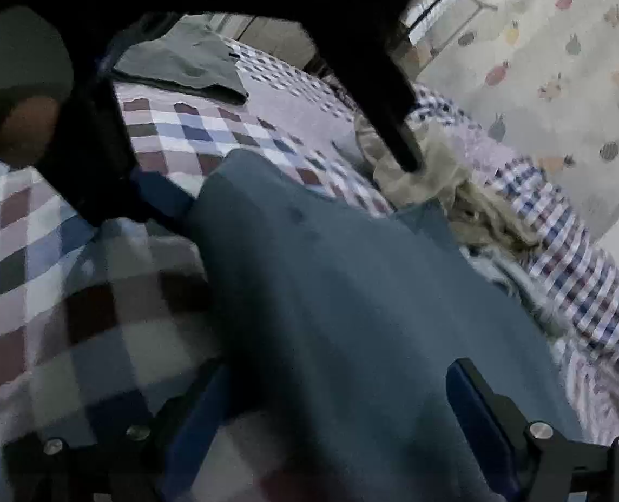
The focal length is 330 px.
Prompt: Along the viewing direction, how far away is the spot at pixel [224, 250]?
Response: ~5.1 inches.

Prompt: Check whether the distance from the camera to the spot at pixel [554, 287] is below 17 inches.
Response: No.

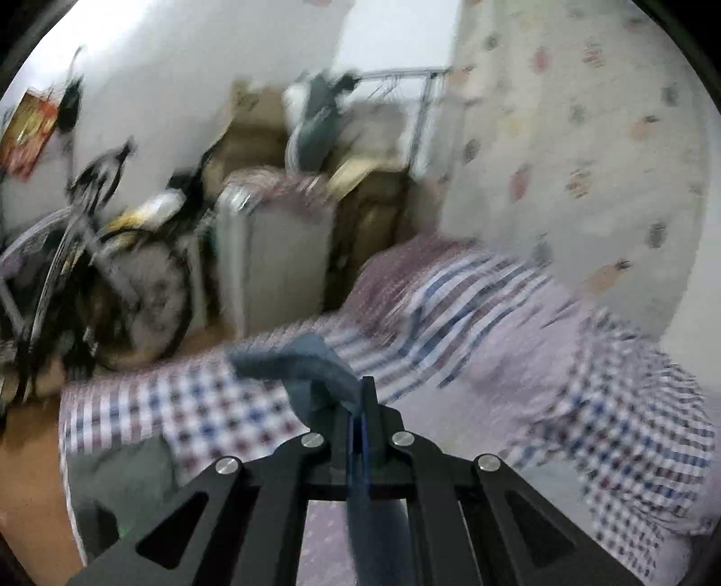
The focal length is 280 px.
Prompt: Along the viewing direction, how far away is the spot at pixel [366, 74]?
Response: ~40.9 inches.

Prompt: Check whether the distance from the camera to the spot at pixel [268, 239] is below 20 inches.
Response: No.

